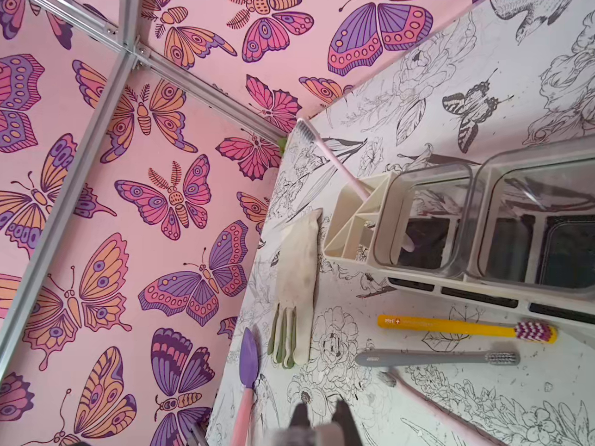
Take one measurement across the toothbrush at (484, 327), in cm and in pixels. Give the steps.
Real size ≈ 17.1 cm
Endpoints: (378, 317), (557, 334)
Apparent size = √((557 − 378)² + (334 − 317)²) = 180 px
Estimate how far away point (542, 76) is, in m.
0.307
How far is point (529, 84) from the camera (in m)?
0.315
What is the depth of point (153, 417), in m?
0.696
